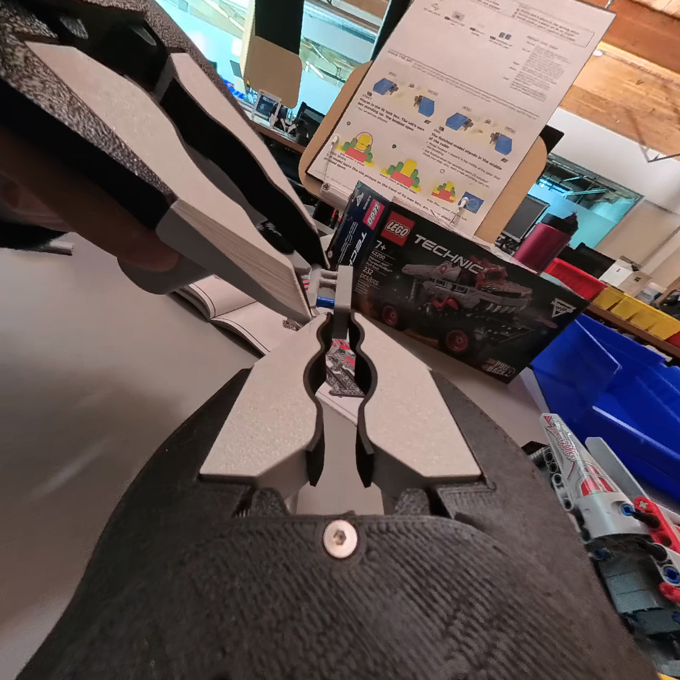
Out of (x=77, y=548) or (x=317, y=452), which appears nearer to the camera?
(x=317, y=452)

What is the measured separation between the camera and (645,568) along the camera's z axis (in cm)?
14.7

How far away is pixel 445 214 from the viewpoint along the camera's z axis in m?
0.44

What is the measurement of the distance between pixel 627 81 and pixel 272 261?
7001mm

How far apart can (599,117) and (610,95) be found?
34.0 cm

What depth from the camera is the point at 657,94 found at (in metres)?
4.17

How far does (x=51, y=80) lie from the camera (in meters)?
0.07

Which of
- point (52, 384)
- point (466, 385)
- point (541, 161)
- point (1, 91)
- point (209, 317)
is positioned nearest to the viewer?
point (1, 91)

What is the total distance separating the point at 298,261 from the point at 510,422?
12.16 inches

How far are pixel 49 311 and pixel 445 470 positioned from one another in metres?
0.27

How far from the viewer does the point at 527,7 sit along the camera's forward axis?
444 mm

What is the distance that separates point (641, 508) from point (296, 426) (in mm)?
183

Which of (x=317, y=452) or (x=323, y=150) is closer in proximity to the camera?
(x=317, y=452)

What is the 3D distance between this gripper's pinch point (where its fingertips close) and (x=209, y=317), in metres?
0.15

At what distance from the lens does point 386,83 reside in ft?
1.50

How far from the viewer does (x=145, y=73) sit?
105mm

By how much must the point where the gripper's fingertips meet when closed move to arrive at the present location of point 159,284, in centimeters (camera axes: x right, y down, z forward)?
(-7.3, -0.8, -3.6)

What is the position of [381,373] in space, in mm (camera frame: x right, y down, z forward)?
(14, 11, 93)

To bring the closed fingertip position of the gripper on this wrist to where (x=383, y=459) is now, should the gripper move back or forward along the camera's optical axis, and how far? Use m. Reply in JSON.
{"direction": "back", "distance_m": 0.085}

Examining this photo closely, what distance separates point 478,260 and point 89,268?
38.9cm

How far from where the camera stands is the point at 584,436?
0.35 m

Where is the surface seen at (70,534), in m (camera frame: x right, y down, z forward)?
(-0.112, 0.081, 0.118)

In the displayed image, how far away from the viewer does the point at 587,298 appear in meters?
1.49

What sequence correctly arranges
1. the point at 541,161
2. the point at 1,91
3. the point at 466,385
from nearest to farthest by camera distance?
the point at 1,91
the point at 466,385
the point at 541,161

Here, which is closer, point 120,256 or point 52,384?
point 120,256

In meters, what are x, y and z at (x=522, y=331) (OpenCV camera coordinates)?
(0.232, -0.011, 0.363)

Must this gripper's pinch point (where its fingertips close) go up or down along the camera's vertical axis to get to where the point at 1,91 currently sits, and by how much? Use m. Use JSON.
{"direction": "up", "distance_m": 0.037}
